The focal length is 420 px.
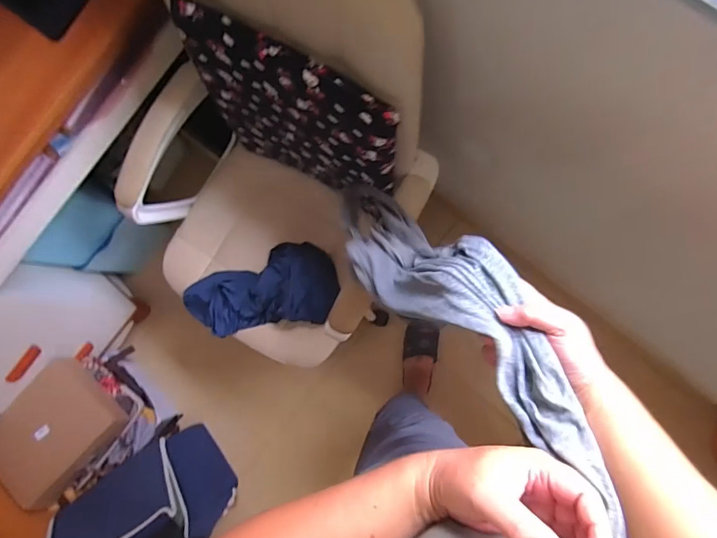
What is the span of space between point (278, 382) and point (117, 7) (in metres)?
1.206

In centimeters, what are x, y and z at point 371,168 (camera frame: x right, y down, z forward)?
(2.5, -17.4, 74.6)

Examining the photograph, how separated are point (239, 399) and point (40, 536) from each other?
2.157 feet

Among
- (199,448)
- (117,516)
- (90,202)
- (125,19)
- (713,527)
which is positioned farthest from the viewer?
(199,448)

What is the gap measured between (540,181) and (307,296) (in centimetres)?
78.4

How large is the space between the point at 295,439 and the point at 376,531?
130.3 cm

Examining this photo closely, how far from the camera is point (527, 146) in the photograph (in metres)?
1.178

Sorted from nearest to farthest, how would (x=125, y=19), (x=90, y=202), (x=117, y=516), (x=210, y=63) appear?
(x=210, y=63) → (x=125, y=19) → (x=90, y=202) → (x=117, y=516)

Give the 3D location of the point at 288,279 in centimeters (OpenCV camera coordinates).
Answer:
(-15.4, 2.4, 95.0)

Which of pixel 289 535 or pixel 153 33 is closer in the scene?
pixel 289 535

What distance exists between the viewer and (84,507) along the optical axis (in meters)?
1.259

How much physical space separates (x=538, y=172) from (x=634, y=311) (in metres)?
0.562

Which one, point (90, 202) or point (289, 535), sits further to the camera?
point (90, 202)

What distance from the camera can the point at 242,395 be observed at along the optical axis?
1.597 metres

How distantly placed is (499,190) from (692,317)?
63.7 cm

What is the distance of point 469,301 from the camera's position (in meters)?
0.417

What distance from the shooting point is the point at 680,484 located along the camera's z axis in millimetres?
324

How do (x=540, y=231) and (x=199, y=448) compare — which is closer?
(x=540, y=231)

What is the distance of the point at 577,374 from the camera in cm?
37.4

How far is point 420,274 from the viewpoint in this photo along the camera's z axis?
1.605 ft

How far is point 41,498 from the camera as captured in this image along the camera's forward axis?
1.262 meters

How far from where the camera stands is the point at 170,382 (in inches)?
61.07

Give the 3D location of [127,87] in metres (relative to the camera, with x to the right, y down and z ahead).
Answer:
(-0.500, -0.392, 0.965)
